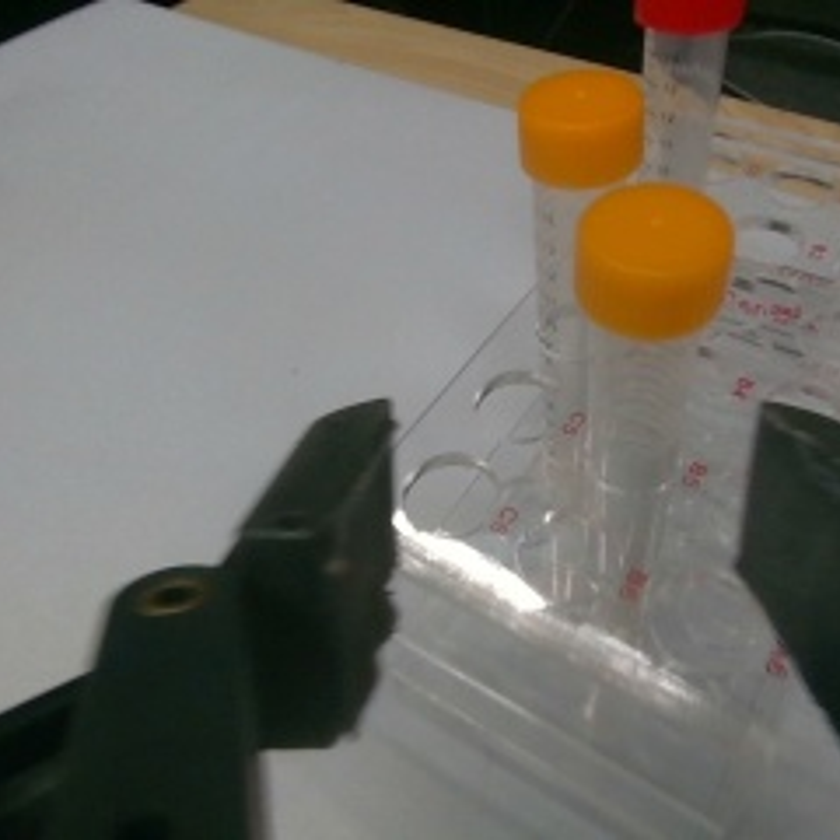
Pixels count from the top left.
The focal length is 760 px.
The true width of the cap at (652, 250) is 0.8 inches.
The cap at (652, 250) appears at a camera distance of 3.8 inches.
